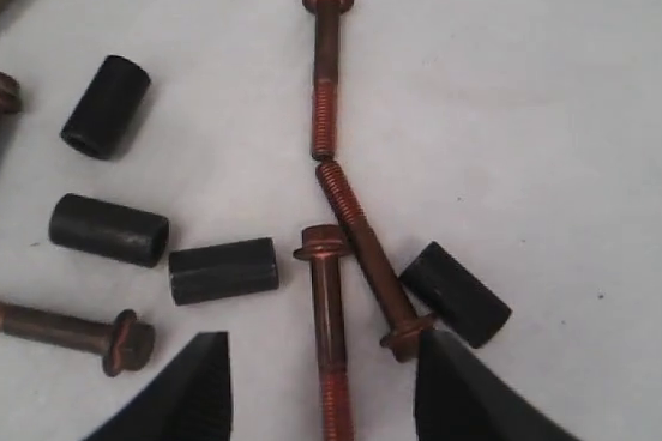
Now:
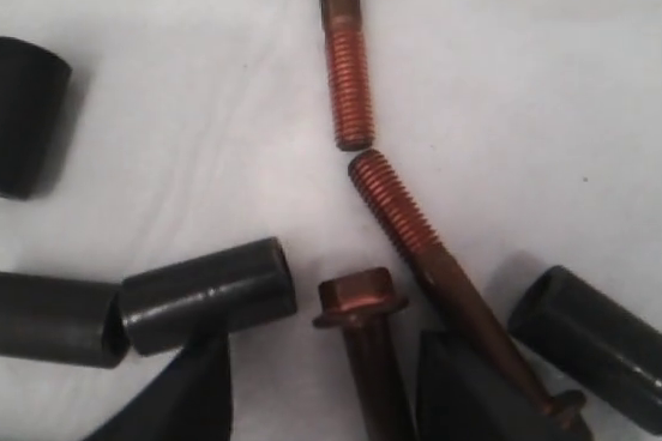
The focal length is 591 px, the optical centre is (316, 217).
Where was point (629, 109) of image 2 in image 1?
[490, 161]
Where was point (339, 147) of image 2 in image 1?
[312, 156]
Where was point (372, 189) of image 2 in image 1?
[328, 183]
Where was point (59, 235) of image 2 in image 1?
[123, 184]
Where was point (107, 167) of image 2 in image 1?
[161, 147]
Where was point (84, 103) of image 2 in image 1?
[152, 106]
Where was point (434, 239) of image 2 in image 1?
[363, 217]
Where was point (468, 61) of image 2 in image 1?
[398, 119]
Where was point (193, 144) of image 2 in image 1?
[219, 141]
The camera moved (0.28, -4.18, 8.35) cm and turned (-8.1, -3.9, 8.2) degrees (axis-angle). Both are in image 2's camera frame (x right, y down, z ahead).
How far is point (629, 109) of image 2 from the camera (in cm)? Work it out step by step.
Same point in image 1: (490, 161)
Lens distortion: small
Without the rotation = (490, 161) rotated by (8.1, 3.9, -8.2) degrees = (524, 44)
Shift in x = 524 - 629 = -105 px
Pixels from centre = 524 - 316 = 208 px
Depth = (focal length × move right - pixels from centre × move ahead) / shift = (591 × 0.28 - 208 × 8.35) / (-105) = (165.48 - 1736.8) / (-105) = -1571.32 / (-105) = 15.0 cm
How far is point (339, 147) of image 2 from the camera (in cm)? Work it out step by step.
Same point in image 1: (312, 156)
Lens distortion: small
Without the rotation = (312, 156) rotated by (8.1, 3.9, -8.2) degrees = (338, 68)
Shift in y = 68 - 147 = -79 px
Pixels from centre = 68 - 217 = -149 px
Depth = (focal length × move down - pixels from centre × move ahead) / shift = (591 × (-4.18) - (-149) × 8.35) / (-79) = (-2470.38 - (-1244.15)) / (-79) = -1226.23 / (-79) = 15.5 cm
